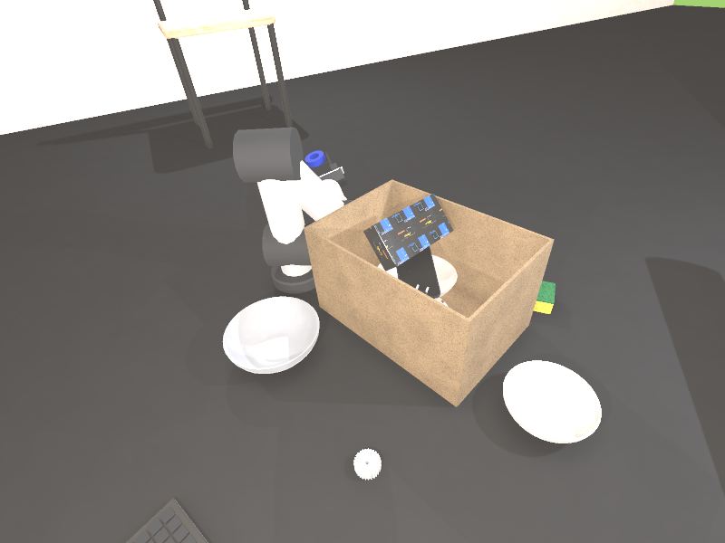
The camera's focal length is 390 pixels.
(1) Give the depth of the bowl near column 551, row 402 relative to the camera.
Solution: Around 671 mm.
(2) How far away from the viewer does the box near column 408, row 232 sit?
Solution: Around 732 mm.
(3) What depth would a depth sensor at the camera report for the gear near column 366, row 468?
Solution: Around 599 mm.
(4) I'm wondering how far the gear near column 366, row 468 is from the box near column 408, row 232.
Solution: Around 411 mm.
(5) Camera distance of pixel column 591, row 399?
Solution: Around 637 mm.
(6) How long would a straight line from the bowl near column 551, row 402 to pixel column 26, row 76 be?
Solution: Around 2826 mm.
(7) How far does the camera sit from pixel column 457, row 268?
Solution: Around 876 mm.
